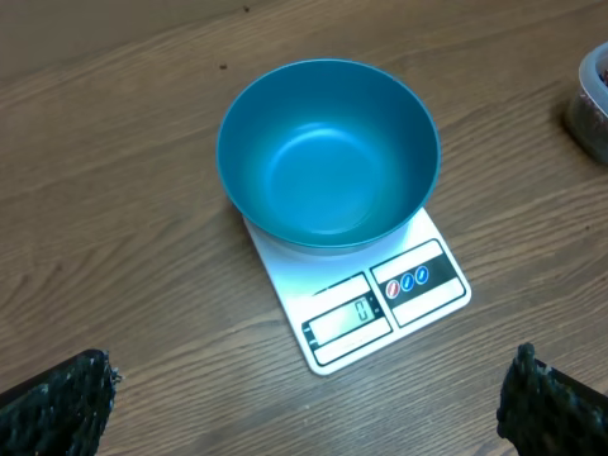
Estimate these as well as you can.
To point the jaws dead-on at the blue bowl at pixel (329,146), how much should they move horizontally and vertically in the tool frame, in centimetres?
Right: 1.5 cm, down: 2.7 cm
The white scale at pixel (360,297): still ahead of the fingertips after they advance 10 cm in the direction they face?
Yes
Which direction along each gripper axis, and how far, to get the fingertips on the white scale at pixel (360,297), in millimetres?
Right: 40 mm, down: 131 mm, forward: 214 mm
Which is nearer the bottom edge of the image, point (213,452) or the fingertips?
Point (213,452)
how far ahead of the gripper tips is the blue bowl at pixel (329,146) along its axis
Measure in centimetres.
30.4 cm
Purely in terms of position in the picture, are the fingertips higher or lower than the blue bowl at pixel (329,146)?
Lower
